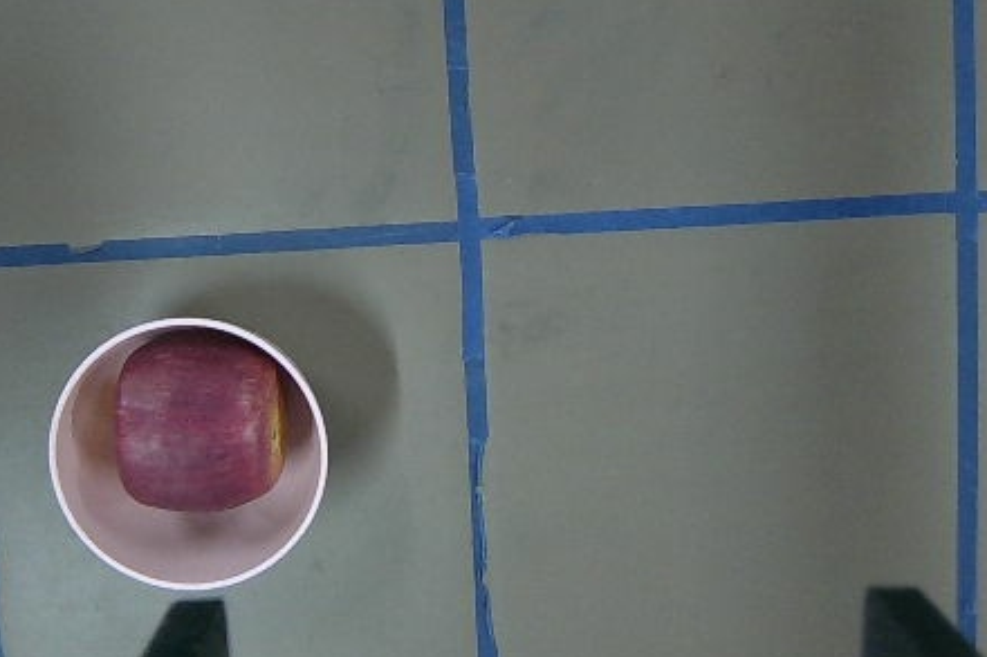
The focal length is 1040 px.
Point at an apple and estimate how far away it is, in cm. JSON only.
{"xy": [200, 395], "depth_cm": 45.9}
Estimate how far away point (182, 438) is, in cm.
45.9
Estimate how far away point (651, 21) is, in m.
0.484
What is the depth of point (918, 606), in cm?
13.9
